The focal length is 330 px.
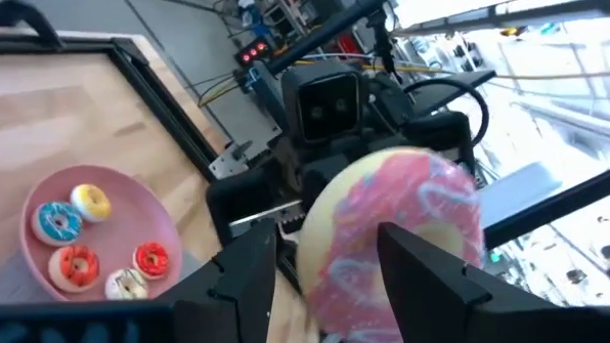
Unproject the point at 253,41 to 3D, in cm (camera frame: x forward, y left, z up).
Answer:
(427.7, 66.6, 167.2)

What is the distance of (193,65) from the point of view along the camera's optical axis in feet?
10.30

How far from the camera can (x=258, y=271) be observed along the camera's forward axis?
7.5cm

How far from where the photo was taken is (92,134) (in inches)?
18.87

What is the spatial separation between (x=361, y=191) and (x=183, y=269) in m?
0.45

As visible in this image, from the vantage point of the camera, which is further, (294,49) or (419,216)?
(294,49)

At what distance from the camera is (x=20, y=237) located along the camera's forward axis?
0.30 meters

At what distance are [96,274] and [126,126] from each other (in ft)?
0.94

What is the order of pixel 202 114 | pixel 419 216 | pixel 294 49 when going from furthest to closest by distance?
1. pixel 294 49
2. pixel 202 114
3. pixel 419 216

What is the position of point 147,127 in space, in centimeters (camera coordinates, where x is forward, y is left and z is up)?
(60.4, 28.8, 8.1)

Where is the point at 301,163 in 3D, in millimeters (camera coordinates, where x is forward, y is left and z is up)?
(227, 2, 6)

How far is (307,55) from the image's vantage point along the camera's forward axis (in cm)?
104.4

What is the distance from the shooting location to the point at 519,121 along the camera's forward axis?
4.19m

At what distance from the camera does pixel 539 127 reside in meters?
3.96

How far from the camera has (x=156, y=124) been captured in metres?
0.63

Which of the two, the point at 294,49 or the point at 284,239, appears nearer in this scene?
the point at 284,239

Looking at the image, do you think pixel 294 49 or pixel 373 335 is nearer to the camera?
pixel 373 335

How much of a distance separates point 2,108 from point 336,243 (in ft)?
1.53

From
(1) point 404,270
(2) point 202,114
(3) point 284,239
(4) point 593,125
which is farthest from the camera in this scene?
(4) point 593,125

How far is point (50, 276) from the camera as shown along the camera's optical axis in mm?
316

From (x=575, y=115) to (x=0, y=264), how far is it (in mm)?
4420

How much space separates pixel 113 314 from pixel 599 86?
412.9cm

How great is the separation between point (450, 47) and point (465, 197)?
5229 mm
